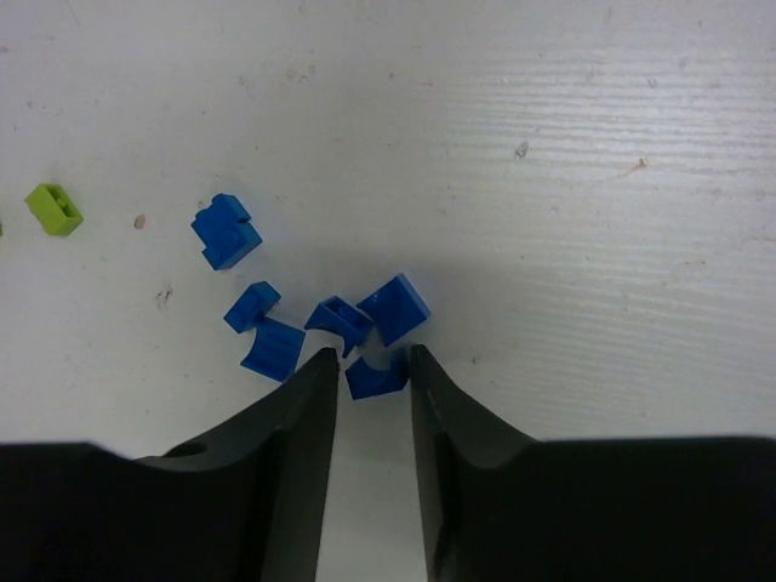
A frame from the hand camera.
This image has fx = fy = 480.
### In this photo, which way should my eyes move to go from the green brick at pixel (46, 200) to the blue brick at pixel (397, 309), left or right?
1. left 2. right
2. right

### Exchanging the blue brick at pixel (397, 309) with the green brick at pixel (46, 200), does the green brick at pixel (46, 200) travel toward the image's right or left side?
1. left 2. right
2. right

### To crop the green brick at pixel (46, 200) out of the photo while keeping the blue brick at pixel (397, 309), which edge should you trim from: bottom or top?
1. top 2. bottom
1. top

